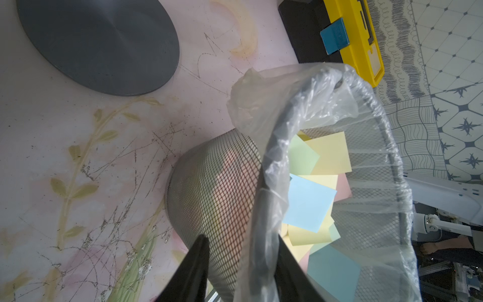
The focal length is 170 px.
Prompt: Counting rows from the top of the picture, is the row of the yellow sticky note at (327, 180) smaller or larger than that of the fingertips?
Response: The row number is smaller for the yellow sticky note at (327, 180).

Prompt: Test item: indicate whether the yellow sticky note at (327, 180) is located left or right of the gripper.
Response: That's right.

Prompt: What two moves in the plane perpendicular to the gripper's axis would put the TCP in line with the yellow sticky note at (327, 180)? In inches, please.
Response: Move 4.4 inches right and 1.7 inches down.

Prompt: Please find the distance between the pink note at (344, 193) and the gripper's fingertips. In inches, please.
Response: Roughly 7.7 inches.

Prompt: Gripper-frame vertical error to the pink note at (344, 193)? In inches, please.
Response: Move 2.6 inches down.

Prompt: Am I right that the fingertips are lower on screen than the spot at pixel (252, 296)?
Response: No.

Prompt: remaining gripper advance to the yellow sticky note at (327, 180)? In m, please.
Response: It's 0.111 metres.

